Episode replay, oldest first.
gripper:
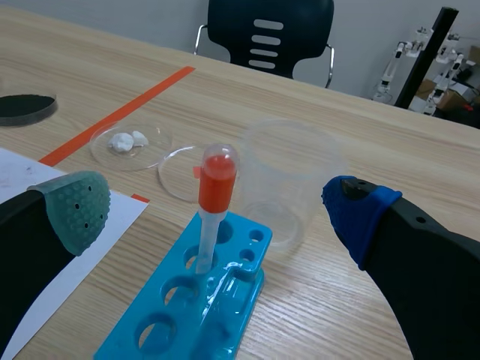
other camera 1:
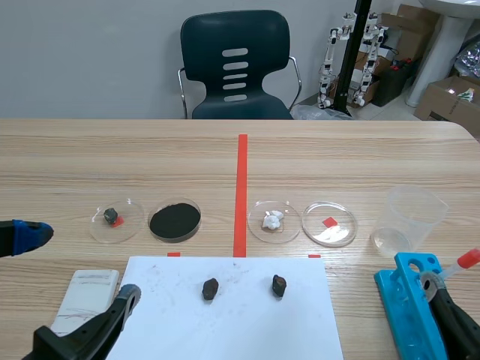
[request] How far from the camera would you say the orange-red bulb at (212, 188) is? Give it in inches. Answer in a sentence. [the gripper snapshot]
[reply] I'd say 4.0 in.
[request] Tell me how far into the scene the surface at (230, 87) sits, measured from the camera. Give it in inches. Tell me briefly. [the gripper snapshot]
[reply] 19.6 in from the camera.
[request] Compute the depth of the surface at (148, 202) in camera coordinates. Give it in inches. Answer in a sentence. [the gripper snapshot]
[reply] The camera is 11.3 in from the surface at (148, 202).
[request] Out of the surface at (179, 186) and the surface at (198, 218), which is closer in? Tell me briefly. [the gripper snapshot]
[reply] Should be the surface at (198, 218).
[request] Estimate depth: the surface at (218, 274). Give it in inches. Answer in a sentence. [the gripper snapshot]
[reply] The depth is 6.2 in.
